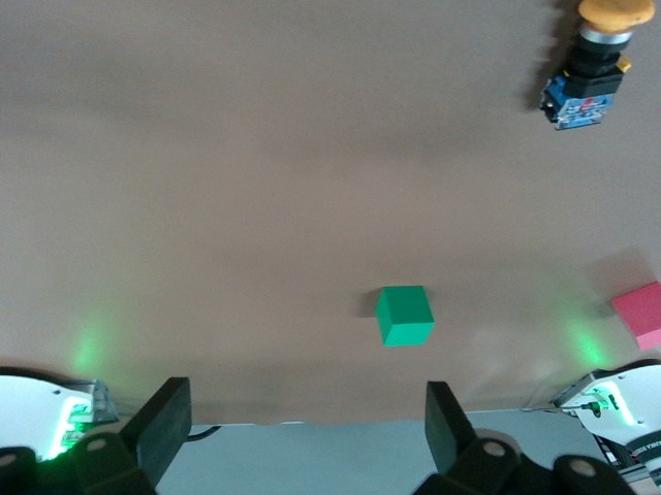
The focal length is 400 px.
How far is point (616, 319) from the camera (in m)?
0.598
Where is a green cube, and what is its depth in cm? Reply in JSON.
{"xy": [405, 317], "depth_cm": 43.6}
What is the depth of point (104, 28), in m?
0.227
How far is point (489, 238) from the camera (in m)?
0.414
